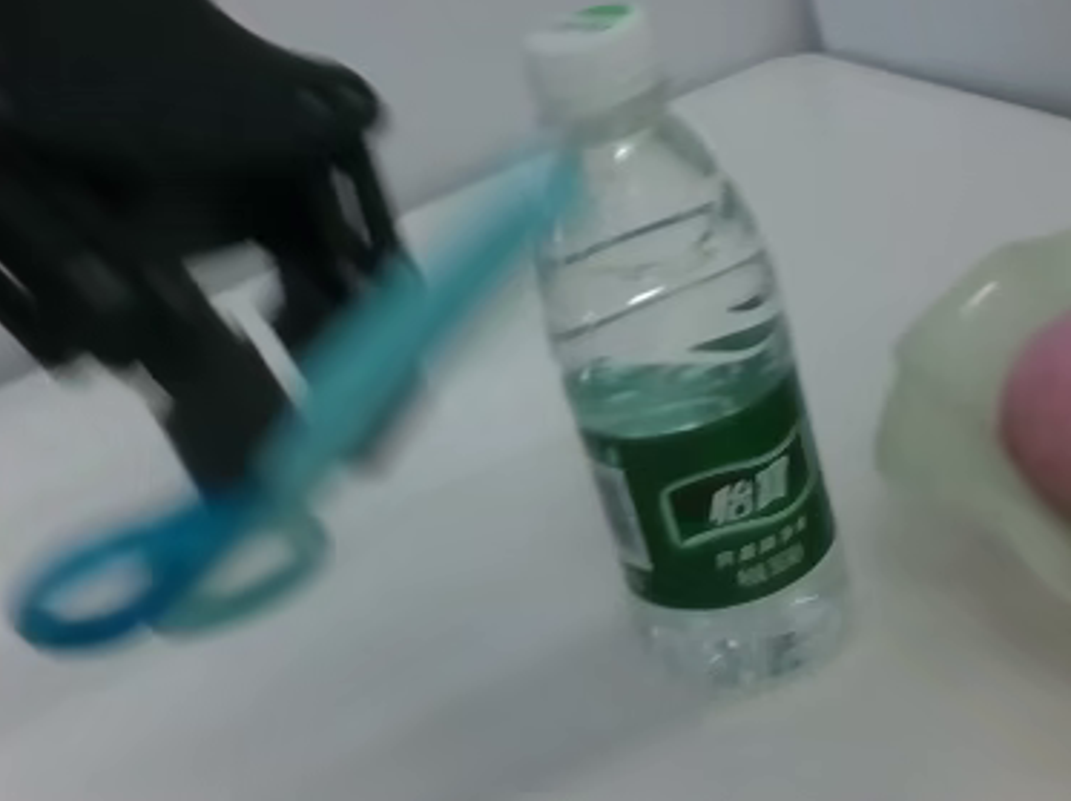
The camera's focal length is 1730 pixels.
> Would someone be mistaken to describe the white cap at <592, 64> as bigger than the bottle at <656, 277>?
Yes.
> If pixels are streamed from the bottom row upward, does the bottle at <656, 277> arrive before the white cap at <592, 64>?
Yes.
